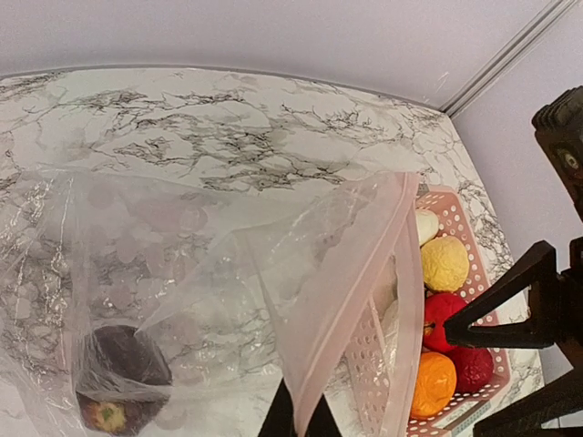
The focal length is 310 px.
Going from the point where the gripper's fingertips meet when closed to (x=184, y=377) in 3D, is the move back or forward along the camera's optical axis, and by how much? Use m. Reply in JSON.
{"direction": "forward", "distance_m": 0.161}

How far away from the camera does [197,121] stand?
37.8cm

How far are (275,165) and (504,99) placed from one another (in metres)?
0.58

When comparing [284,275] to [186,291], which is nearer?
[186,291]

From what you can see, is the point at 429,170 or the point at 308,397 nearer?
the point at 308,397

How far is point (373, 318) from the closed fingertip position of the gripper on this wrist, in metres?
0.19

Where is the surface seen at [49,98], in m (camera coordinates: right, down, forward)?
(-0.338, -0.172, 0.302)

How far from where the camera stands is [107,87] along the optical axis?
13.57 inches

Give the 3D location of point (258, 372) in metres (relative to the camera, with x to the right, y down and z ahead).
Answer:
(-0.039, 0.148, 0.283)

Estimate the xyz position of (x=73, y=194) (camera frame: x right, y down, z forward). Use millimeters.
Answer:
(-247, -33, 277)

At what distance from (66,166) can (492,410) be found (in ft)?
2.31

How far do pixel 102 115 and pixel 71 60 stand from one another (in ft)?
0.49

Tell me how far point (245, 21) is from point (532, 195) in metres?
0.65

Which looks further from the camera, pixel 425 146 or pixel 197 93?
pixel 425 146

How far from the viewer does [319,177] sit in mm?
416

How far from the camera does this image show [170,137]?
1.158ft

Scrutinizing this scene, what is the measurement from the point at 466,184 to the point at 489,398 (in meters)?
0.44

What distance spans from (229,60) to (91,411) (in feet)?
1.68

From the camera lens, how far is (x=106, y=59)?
0.37 metres

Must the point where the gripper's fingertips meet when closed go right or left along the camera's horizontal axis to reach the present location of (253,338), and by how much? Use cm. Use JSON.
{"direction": "left", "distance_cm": 4.5}

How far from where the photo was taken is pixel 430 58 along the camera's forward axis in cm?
53.0

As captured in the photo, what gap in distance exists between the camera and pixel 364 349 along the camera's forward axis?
11.23 inches

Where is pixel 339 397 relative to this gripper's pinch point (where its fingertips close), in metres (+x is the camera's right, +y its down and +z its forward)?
(0.045, 0.138, 0.209)

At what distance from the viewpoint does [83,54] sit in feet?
1.12

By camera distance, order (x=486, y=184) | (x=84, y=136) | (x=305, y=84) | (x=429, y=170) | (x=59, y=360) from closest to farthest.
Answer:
(x=59, y=360) → (x=84, y=136) → (x=305, y=84) → (x=429, y=170) → (x=486, y=184)

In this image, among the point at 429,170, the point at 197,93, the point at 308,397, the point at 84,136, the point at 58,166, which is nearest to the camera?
the point at 308,397

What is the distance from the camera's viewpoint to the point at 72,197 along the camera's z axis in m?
0.28
